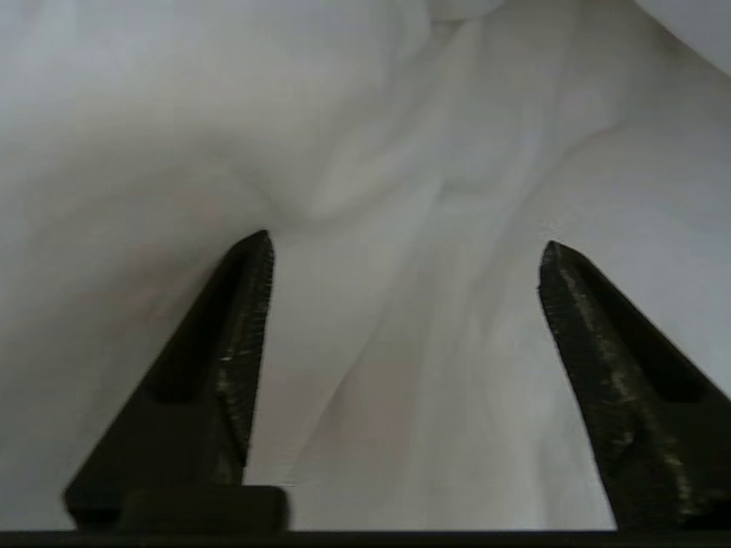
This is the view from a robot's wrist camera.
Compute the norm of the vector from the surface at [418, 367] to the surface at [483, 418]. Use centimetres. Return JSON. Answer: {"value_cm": 2.6}
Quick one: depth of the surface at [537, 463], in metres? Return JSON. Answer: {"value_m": 0.151}
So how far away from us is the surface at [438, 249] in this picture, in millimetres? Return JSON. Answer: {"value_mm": 160}
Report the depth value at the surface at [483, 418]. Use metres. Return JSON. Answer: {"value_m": 0.156}
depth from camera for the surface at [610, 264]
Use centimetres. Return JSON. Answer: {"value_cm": 16.6}
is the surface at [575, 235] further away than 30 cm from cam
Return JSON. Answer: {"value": false}
